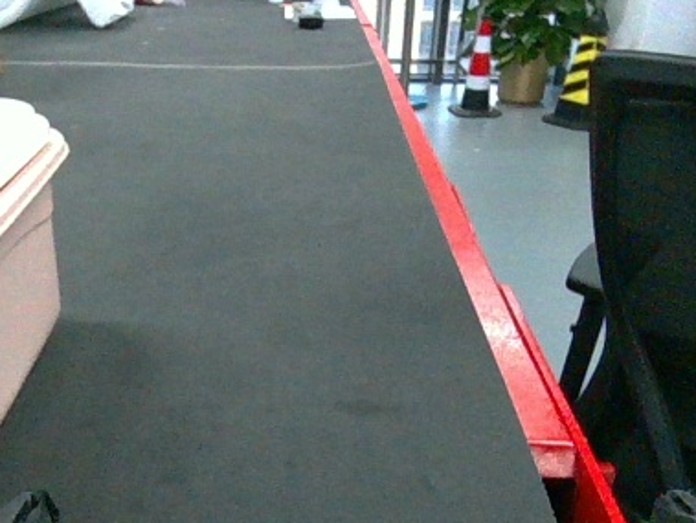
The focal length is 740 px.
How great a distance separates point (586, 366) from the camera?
3.813ft

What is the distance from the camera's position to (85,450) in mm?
423

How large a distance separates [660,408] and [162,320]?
0.613 metres

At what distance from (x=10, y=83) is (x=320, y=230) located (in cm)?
87.1

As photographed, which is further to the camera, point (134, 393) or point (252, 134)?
point (252, 134)

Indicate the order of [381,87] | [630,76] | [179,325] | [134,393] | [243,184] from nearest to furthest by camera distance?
[134,393], [179,325], [630,76], [243,184], [381,87]

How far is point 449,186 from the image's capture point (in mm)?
912

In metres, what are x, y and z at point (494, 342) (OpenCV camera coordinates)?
(0.111, 0.063, 0.572)

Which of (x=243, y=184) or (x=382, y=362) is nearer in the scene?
(x=382, y=362)

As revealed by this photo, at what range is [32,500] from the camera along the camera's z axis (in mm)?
96

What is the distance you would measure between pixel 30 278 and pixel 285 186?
0.454m

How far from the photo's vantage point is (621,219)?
2.808 ft

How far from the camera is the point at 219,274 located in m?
0.658

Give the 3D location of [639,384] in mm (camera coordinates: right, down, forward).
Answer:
(347, 149, 904)

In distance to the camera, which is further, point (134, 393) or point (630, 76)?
point (630, 76)

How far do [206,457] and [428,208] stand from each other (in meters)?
0.476

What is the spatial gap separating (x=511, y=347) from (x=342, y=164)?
45.4 cm

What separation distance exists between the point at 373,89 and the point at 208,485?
1.052m

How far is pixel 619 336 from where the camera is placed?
0.926 meters

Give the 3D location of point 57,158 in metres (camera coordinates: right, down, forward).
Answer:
(-0.186, -0.066, 0.467)

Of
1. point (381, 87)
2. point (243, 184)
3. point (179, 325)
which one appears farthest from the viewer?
point (381, 87)

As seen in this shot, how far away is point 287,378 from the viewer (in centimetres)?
50.6

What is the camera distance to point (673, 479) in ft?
2.808
